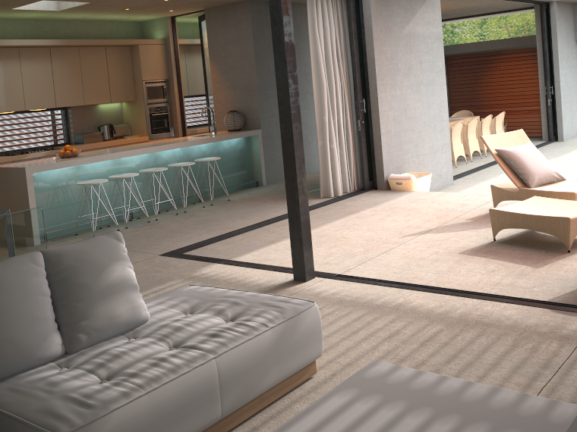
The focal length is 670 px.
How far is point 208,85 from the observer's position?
11795 millimetres

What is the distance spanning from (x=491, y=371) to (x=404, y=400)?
3.15 ft

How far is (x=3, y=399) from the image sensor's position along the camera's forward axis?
2744mm

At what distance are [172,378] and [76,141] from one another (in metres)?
8.82

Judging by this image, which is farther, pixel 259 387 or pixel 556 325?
pixel 556 325

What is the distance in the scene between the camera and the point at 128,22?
38.1 feet

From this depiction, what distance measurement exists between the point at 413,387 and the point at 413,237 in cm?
377

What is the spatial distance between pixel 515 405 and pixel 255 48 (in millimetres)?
8464

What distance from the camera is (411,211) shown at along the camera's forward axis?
7839 millimetres

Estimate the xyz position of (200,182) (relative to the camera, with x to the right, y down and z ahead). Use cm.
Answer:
(-129, -49, 981)

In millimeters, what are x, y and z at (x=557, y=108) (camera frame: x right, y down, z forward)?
(6275, -2525, 15681)

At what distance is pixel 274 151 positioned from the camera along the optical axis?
35.6 feet

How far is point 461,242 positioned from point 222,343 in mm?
3640

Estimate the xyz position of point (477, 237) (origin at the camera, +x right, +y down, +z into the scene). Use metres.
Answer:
(1.75, 0.19, 6.37)

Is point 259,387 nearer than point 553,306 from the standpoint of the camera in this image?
Yes

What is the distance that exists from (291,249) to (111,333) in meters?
2.26

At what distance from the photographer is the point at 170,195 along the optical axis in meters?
9.11

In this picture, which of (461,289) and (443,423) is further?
(461,289)

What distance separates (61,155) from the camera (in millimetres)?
8142

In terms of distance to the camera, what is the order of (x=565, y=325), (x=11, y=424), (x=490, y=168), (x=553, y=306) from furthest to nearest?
1. (x=490, y=168)
2. (x=553, y=306)
3. (x=565, y=325)
4. (x=11, y=424)

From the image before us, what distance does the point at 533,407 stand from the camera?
267 centimetres

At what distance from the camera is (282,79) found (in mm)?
5087

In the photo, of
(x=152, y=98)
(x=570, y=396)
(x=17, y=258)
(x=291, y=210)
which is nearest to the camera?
(x=17, y=258)
